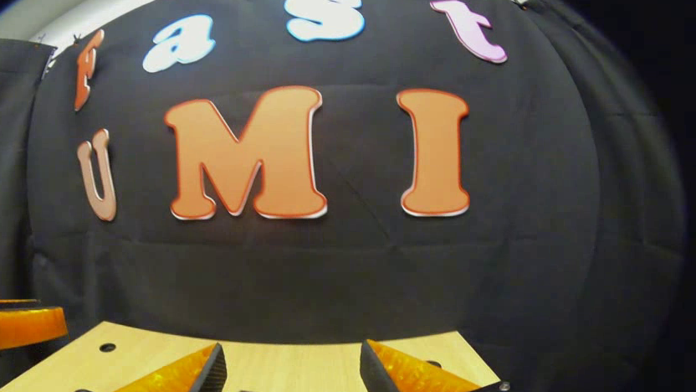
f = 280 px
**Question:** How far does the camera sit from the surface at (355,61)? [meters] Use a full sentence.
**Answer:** The surface at (355,61) sits 0.508 metres from the camera.

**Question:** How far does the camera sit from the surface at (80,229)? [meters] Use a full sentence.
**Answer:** The surface at (80,229) sits 0.504 metres from the camera.

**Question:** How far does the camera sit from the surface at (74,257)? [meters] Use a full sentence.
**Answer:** The surface at (74,257) sits 0.506 metres from the camera.

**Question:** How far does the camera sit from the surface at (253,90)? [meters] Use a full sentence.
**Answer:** The surface at (253,90) sits 0.496 metres from the camera.

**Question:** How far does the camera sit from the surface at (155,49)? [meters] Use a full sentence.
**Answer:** The surface at (155,49) sits 0.458 metres from the camera.

